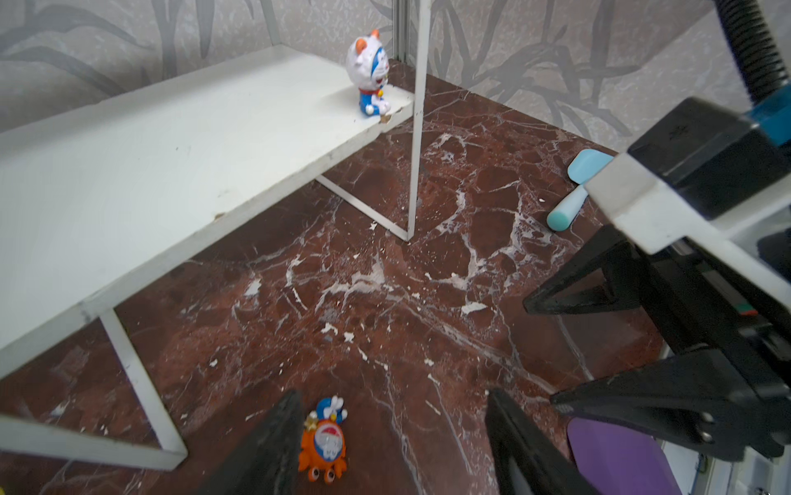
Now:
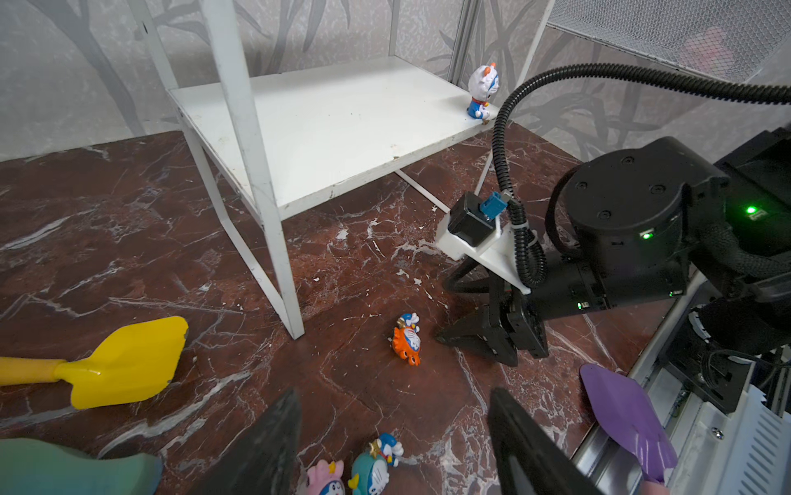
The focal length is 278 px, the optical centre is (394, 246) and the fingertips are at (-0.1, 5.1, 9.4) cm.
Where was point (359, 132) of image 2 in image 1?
[181, 178]
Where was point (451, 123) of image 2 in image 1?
[333, 132]
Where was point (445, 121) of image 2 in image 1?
[325, 129]
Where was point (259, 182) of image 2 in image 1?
out of view
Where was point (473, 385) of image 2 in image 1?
[421, 488]
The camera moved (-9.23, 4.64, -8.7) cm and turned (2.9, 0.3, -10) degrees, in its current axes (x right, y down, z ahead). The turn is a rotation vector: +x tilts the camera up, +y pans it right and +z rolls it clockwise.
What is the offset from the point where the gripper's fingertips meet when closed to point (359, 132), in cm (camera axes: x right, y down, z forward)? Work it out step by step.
In image 1: (181, 178)
Lens distortion: small
Without the rotation = (181, 178) rotated by (-2.9, -0.3, 10) degrees = (195, 157)
Shift in x = 195 − 359 = -164 px
Pixels from centre = 195 − 394 = -199 px
Depth = (focal length × move right − pixels from centre × move ahead) ÷ shift = (278 × (-9.23) − (-199) × (-8.7)) ÷ (-164) = (-2565.94 − 1731.3) ÷ (-164) = -4297.24 ÷ (-164) = 26.2 cm
Right of the camera ≈ -3.2 cm
Down from the camera ≈ -10.1 cm
Offset = (right, down, depth) − fingertips = (-3.2, -10.1, 26.2) − (-0.1, 5.1, 9.4) = (-3.1, -15.2, 16.8) cm
Between the fingers? no
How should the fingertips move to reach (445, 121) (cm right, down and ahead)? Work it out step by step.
In image 1: (325, 129)
Lens distortion: small
Without the rotation = (325, 129) rotated by (-2.9, -0.3, 10) degrees = (345, 135)
Shift in x = 345 − 445 = -100 px
Pixels from centre = 345 − 394 = -49 px
Depth = (focal length × move right − pixels from centre × move ahead) ÷ shift = (278 × (-9.23) − (-49) × (-8.7)) ÷ (-100) = (-2565.94 − 426.3) ÷ (-100) = -2992.24 ÷ (-100) = 29.9 cm
Right of the camera ≈ 5.5 cm
Down from the camera ≈ -12.6 cm
Offset = (right, down, depth) − fingertips = (5.5, -12.6, 29.9) − (-0.1, 5.1, 9.4) = (5.6, -17.7, 20.5) cm
Between the fingers? no
